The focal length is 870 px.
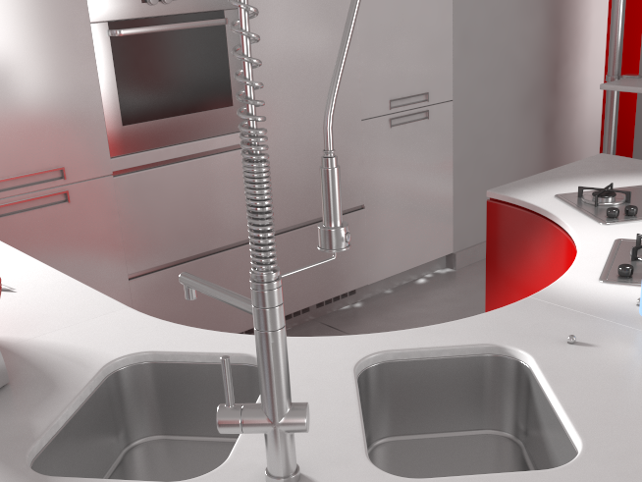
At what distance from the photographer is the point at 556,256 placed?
232 cm

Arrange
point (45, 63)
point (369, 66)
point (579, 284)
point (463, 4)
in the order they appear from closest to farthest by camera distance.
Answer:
point (579, 284)
point (45, 63)
point (369, 66)
point (463, 4)

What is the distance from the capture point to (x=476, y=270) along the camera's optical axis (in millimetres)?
4430

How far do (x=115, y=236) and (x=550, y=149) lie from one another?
8.65 feet

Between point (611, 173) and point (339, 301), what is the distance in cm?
166

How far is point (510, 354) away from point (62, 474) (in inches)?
31.5

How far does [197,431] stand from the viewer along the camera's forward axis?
166cm

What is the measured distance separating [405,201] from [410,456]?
8.63 feet

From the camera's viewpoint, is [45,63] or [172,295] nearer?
[45,63]

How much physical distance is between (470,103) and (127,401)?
3.03m

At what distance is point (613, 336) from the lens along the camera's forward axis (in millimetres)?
1576

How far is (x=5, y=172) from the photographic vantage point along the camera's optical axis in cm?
285

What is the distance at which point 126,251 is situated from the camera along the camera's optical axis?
320 cm

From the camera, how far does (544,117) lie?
4.70m

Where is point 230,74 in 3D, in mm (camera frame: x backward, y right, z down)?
(-3342, -342, -628)

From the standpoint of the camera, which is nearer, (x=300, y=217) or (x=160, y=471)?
(x=160, y=471)

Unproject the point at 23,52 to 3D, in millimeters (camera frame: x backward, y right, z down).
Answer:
(-2818, -939, -592)

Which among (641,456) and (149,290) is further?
(149,290)

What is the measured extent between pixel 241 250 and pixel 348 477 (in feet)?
7.85

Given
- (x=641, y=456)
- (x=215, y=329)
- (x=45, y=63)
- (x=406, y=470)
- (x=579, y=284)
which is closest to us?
(x=641, y=456)

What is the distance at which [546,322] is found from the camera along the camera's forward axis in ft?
5.42

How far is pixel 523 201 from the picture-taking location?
8.04 ft

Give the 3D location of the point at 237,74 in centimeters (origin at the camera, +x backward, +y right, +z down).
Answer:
(-103, -10, -19)
